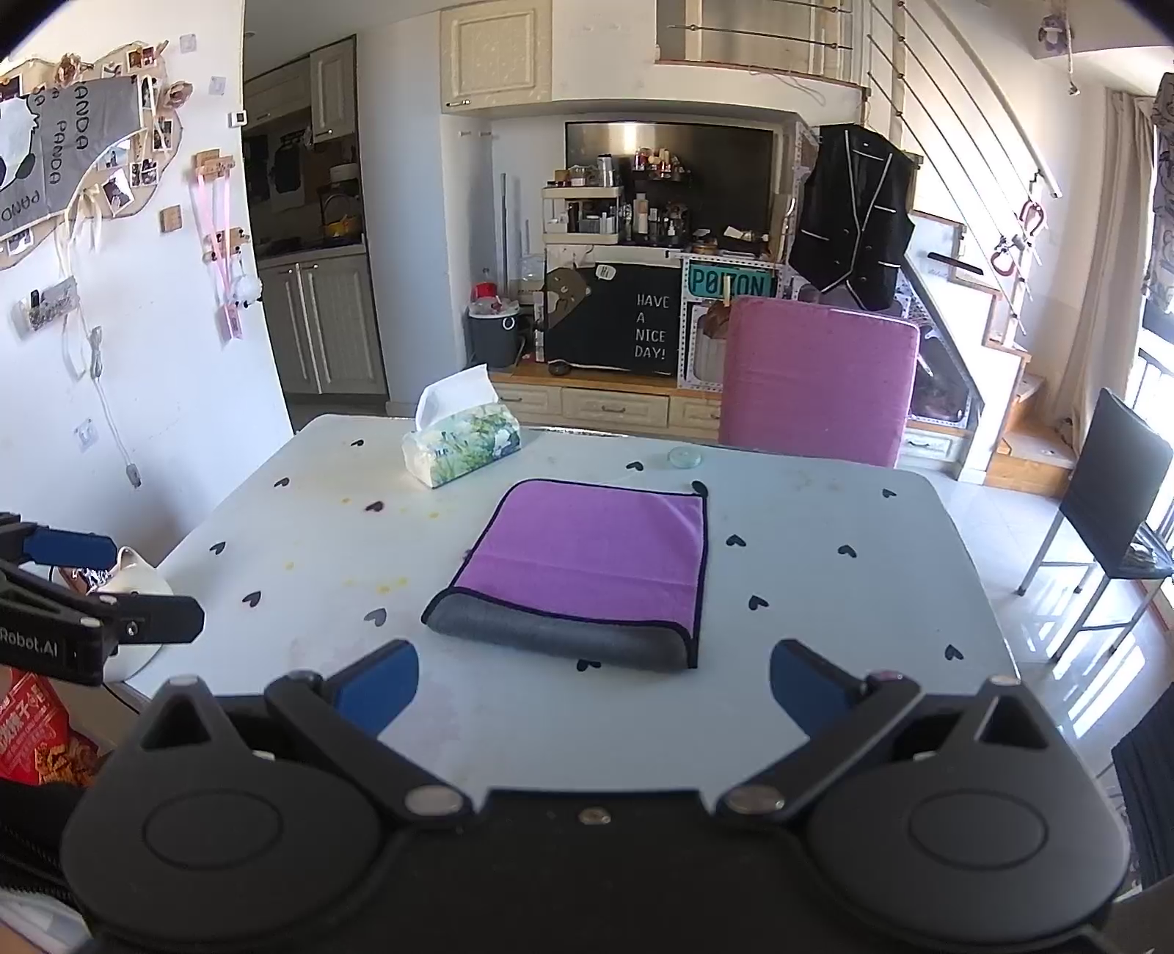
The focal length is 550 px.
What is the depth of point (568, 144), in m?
2.163
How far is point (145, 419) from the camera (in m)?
0.932
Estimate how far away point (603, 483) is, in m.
0.827
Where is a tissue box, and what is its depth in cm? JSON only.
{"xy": [478, 435], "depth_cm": 83.3}
